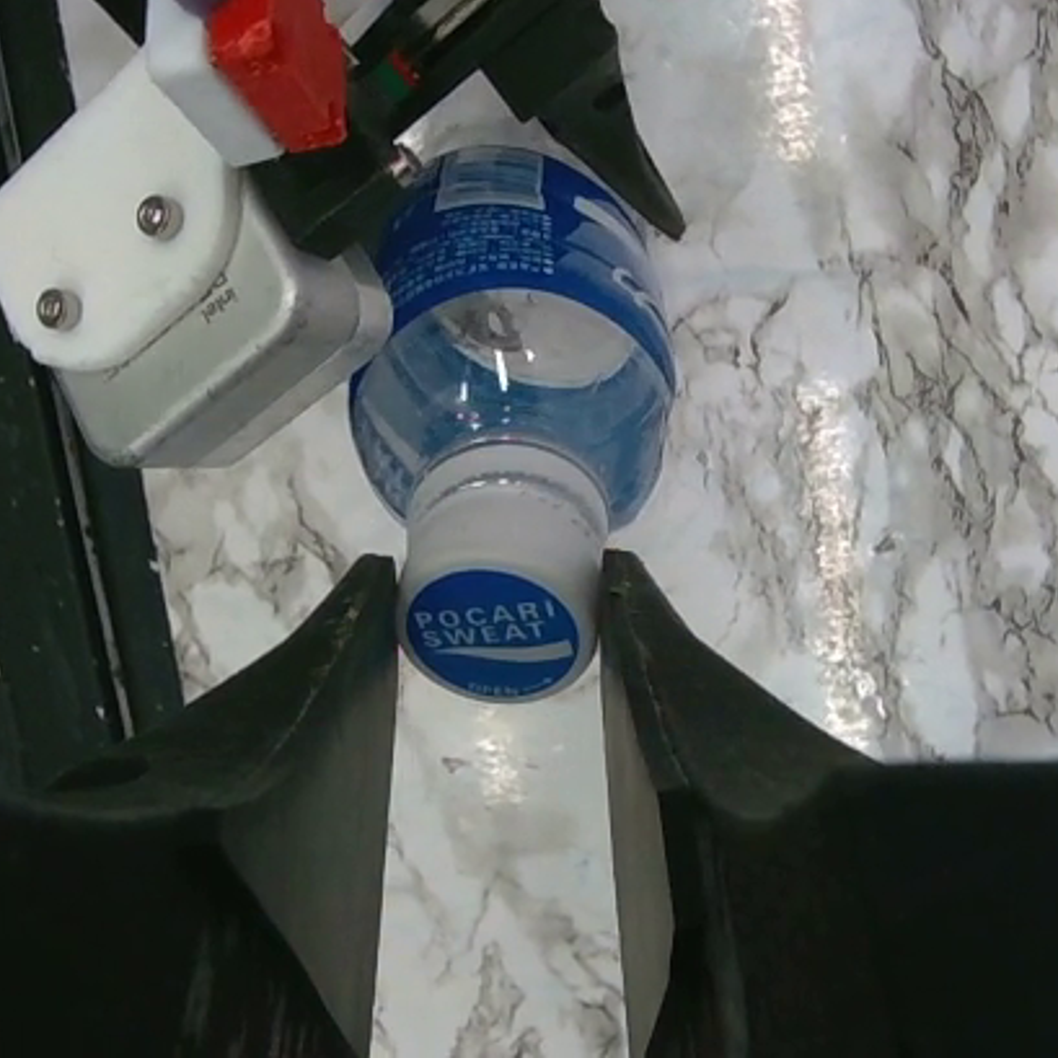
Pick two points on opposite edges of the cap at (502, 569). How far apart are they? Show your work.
True size ≈ 3.7 cm
Endpoints: (488, 700), (516, 443)
Size in the image = √((516 − 488)² + (700 − 443)²) = 259 px
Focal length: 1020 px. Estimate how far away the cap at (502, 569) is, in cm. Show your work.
Depth = focal length × true size / size in the image = 1020 × 3.7 / 259 = 14.6 cm
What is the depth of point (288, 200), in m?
0.127
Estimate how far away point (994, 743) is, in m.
0.361
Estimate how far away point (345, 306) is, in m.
0.134
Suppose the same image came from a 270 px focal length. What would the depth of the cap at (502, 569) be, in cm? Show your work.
Depth = focal length × true size / size in the image = 270 × 3.7 / 259 = 3.9 cm
